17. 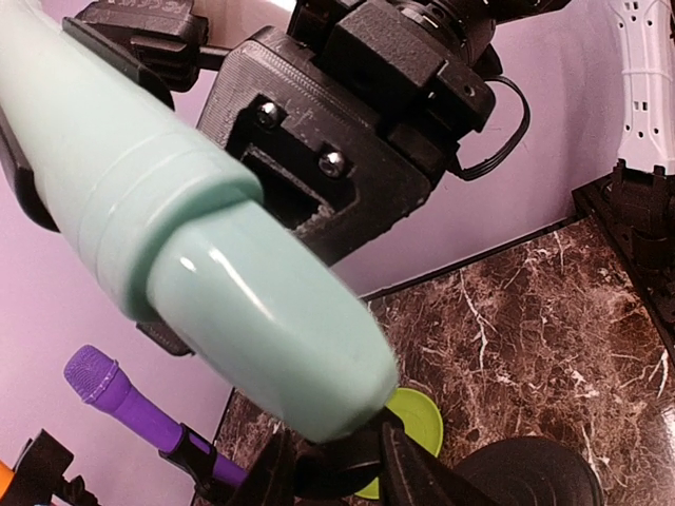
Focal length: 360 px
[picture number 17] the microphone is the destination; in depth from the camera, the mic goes closer
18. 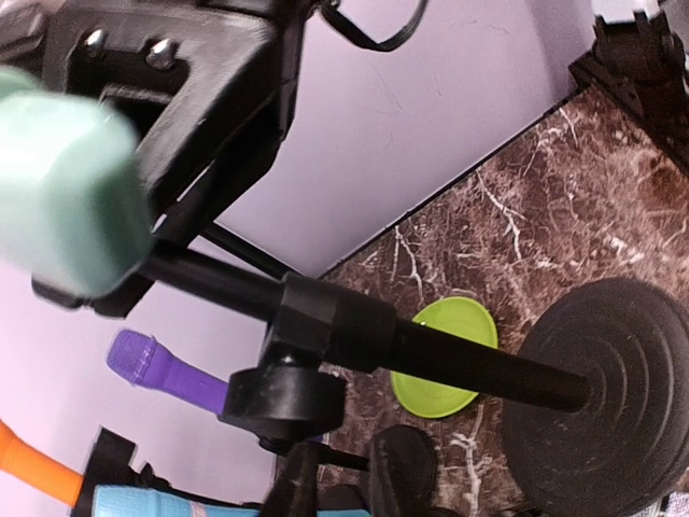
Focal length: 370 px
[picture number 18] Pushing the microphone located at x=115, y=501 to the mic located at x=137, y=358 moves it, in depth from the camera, farther
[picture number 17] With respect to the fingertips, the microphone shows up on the left side of the frame.
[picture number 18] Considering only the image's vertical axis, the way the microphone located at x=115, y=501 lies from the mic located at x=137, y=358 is down.
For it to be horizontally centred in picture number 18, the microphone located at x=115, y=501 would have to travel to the right.
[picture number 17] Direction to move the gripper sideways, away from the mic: right.
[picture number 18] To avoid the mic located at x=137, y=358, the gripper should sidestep right.
